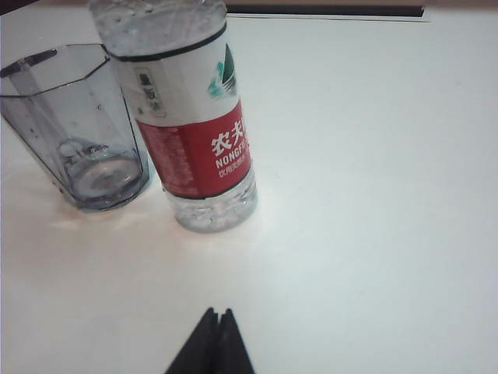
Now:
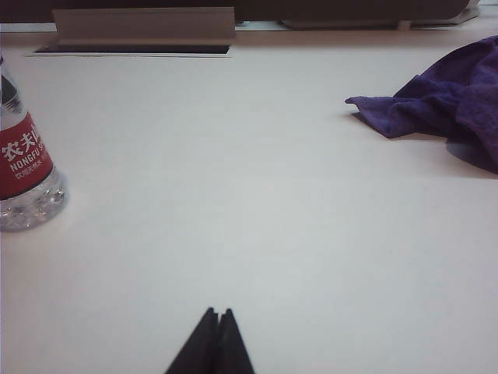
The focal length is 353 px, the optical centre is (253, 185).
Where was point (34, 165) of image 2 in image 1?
[239, 161]
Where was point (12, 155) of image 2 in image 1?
[221, 149]
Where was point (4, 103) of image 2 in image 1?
[224, 81]
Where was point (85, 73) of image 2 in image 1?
[254, 39]
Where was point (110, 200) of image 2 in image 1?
[308, 209]
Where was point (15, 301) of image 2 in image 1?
hidden
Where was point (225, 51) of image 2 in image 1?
[420, 14]
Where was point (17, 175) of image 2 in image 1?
[220, 173]
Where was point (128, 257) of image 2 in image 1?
[349, 304]
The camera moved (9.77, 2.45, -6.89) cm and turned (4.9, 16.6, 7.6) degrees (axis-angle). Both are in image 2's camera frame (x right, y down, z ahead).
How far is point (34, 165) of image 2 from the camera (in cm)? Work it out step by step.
Same point in image 1: (239, 161)
Lens distortion: small
Corrected for the turn = (239, 161) rotated by (-4.9, -16.6, -7.6) degrees = (131, 200)
Parallax in x = 131 − 34 = 97 px
Pixels from centre = 131 − 253 = -122 px
Depth = (focal length × move right − pixels from centre × move ahead) ÷ parallax = (353 × 9.77 − (-122) × (-6.89)) ÷ 97 = (3448.81 − 840.58) ÷ 97 = 2608.23 ÷ 97 = 26.9 cm
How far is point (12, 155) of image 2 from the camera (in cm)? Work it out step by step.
Same point in image 1: (221, 149)
Lens distortion: small
Corrected for the turn = (221, 149) rotated by (-4.9, -16.6, -7.6) degrees = (110, 190)
Parallax in x = 110 − 12 = 98 px
Pixels from centre = 110 − 253 = -143 px
Depth = (focal length × move right − pixels from centre × move ahead) ÷ parallax = (353 × 9.77 − (-143) × (-6.89)) ÷ 98 = (3448.81 − 985.27) ÷ 98 = 2463.54 ÷ 98 = 25.1 cm
